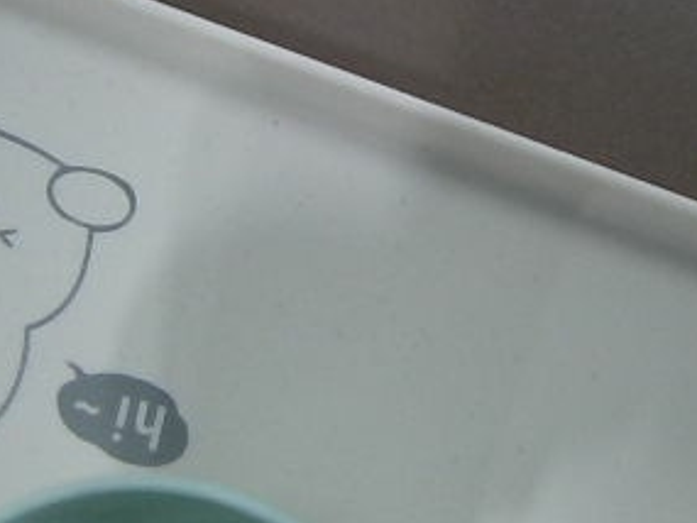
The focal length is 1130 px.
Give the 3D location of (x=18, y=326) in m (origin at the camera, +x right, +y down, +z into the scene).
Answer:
(-0.068, 0.013, 0.234)

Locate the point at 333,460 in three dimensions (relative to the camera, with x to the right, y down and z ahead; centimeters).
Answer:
(-0.3, 3.8, 22.5)

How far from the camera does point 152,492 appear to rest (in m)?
0.184

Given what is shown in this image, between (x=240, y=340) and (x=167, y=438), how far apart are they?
0.95 inches

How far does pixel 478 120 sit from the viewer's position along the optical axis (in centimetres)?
22.5

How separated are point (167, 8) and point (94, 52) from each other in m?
0.018

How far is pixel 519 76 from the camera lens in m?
0.224

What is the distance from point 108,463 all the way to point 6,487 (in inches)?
0.87

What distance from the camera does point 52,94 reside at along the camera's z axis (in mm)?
234

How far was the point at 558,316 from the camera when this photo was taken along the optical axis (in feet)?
0.720

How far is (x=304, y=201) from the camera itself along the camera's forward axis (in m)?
0.227

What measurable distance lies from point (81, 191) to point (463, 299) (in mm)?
81

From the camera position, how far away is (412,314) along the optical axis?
8.79 inches

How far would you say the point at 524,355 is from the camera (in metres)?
0.220

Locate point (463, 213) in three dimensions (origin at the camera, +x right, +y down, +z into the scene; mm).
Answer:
(23, -9, 222)

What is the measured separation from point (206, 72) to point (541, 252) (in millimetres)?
77

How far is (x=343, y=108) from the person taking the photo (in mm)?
225
